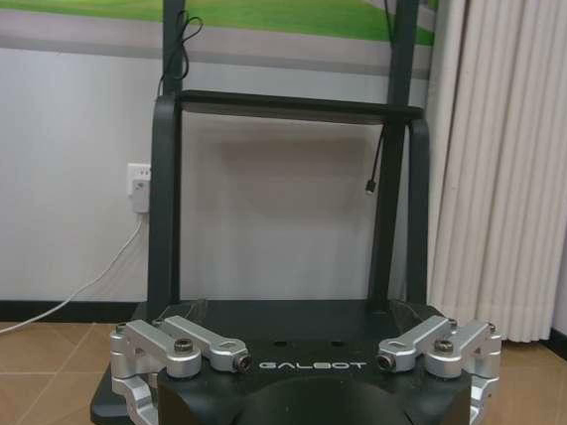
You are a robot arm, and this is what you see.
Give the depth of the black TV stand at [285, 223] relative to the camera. approx. 106.0 centimetres
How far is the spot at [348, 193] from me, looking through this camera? approx. 106.4 centimetres
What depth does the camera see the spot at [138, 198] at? approx. 97.1 centimetres
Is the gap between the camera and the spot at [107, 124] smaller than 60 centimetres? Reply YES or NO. NO
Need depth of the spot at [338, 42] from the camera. approx. 98.8 centimetres
